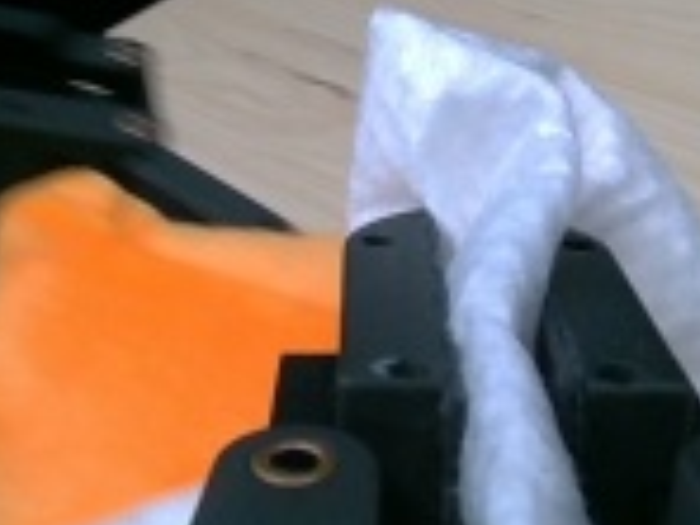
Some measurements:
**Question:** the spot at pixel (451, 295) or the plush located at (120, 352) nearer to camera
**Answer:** The spot at pixel (451, 295)

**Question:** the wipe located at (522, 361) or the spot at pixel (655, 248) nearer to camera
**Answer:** The wipe located at (522, 361)

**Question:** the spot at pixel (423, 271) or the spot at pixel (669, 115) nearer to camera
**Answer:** The spot at pixel (423, 271)

